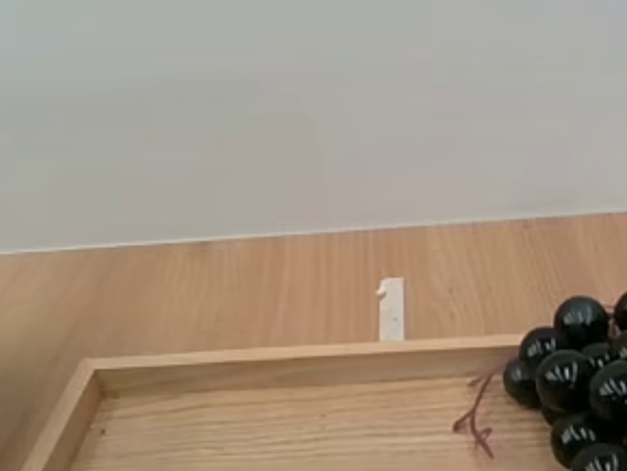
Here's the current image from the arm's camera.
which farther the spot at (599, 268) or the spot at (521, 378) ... The spot at (599, 268).
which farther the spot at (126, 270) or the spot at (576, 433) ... The spot at (126, 270).
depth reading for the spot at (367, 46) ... 448 mm.
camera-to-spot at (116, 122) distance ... 482 mm.
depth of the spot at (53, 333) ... 440 mm.
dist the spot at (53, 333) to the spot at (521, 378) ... 243 mm.
